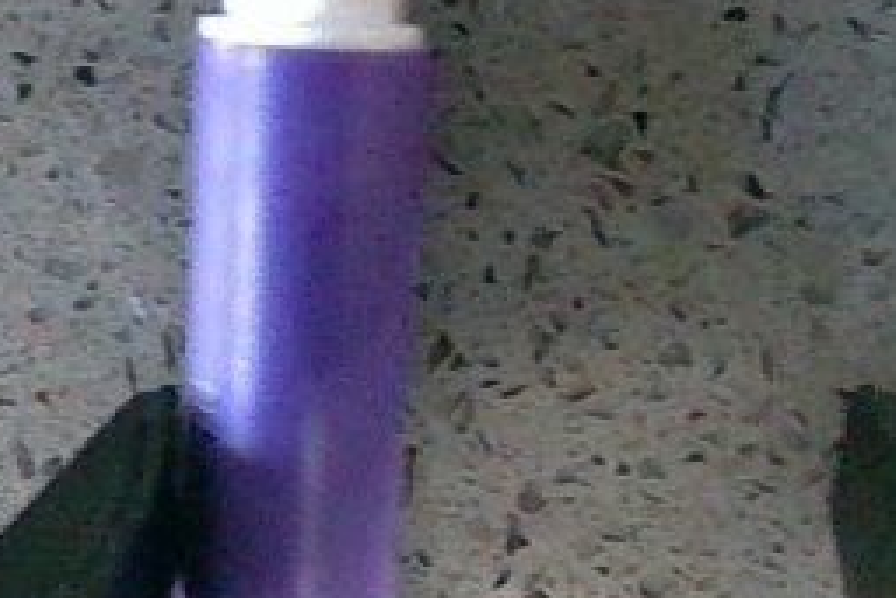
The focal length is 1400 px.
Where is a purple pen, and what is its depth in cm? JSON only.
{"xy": [309, 141], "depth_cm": 8.7}
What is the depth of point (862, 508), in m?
0.101
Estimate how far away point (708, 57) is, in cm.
10.0
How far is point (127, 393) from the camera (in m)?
0.105
